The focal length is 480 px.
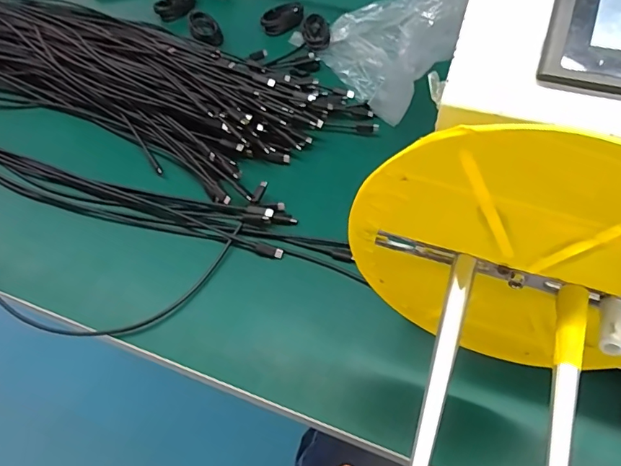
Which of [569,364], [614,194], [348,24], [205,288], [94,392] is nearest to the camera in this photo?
[614,194]

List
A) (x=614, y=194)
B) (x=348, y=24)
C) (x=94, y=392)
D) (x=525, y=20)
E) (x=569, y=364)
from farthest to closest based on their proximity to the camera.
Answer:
(x=94, y=392) > (x=348, y=24) > (x=525, y=20) > (x=569, y=364) > (x=614, y=194)

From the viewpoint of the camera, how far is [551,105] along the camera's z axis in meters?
0.239

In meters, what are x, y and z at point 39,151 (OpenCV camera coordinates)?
(-0.301, -0.091, 0.555)

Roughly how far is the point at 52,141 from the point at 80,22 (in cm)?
23.4

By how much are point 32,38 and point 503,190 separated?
2.146 ft

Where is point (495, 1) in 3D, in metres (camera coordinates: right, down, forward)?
(0.103, -0.129, 0.259)

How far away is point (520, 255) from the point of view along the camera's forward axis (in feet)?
0.819

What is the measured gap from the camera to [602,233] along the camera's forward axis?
21.6 centimetres

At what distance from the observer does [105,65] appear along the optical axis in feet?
1.926

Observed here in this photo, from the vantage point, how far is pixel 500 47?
0.833 ft

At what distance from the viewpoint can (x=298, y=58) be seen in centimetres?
66.4

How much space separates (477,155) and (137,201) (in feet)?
1.347

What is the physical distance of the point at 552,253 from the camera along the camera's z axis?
238mm

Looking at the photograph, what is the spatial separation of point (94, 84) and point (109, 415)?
4.119 ft

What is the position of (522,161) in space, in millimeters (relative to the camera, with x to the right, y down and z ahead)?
(96, -32, 209)

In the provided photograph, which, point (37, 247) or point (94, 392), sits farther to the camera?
point (94, 392)

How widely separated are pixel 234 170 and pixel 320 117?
0.418ft

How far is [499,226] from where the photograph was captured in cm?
24.0

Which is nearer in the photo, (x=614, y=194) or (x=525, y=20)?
(x=614, y=194)

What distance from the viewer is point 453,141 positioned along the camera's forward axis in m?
0.211

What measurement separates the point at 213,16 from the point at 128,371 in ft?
3.805
